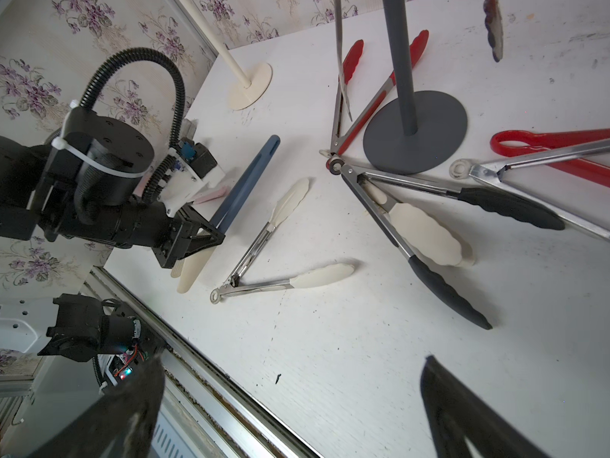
What's the forward offset of the dark grey disc-based pole rack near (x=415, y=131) from the fingertips along the tool axis, in centimeters? Tell me briefly. Answer: 33.4 centimetres from the fingertips.
How big is the sideways gap from the hand to the dark grey disc-based pole rack, and which way, in centimeters? Answer in a sentence. Answer: It comes to 18.4 centimetres to the right.
